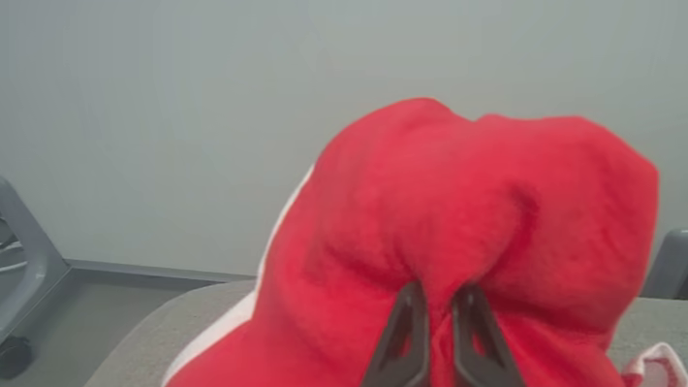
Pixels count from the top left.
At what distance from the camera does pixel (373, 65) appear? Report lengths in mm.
521 millimetres from the camera.
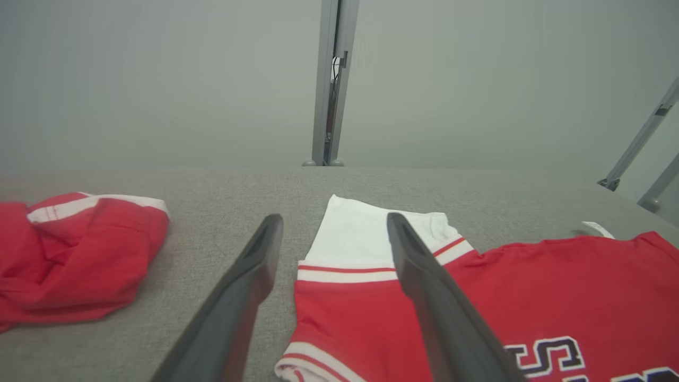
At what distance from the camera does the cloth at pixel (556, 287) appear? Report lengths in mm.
225 millimetres from the camera.
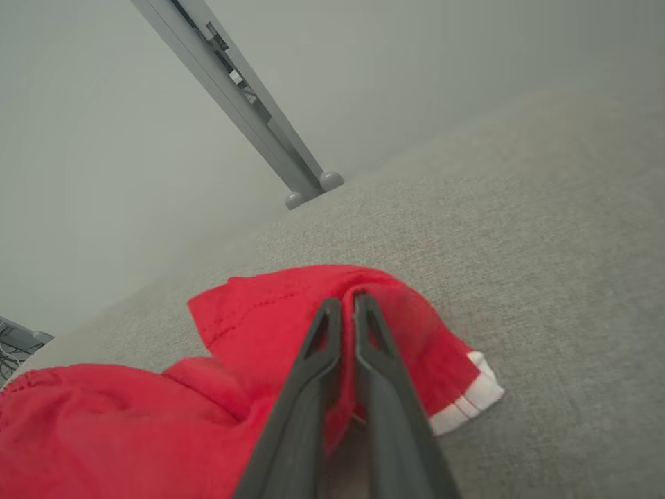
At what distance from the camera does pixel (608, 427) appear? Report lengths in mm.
94 millimetres from the camera.
